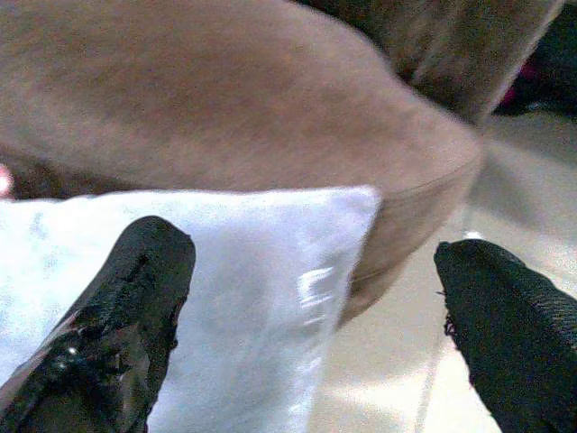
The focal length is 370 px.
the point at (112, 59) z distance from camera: 11.5in.
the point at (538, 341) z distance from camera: 2.5in.
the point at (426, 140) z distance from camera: 12.7in.
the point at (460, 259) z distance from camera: 3.6in.
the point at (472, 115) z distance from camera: 15.0in.
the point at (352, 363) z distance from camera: 21.8in.
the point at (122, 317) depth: 2.4in.
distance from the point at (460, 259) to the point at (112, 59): 11.9in.
